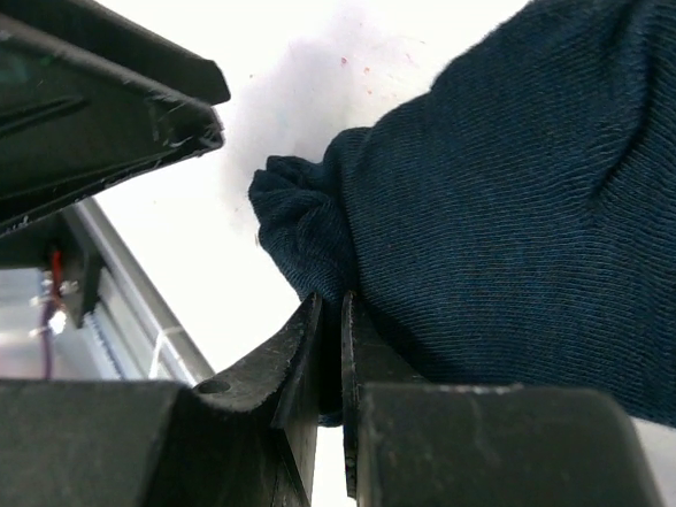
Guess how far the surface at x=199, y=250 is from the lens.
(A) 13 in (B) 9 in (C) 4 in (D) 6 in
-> B
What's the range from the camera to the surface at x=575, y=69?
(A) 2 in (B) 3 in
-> B
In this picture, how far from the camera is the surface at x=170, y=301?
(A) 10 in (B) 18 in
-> A
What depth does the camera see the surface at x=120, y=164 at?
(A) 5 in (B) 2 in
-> A
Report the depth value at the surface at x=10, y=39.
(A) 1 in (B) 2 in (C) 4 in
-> C
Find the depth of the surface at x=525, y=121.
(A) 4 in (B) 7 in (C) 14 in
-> A
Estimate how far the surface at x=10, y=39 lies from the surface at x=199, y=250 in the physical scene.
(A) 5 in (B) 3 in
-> A
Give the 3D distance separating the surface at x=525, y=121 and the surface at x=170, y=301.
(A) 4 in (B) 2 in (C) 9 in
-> C
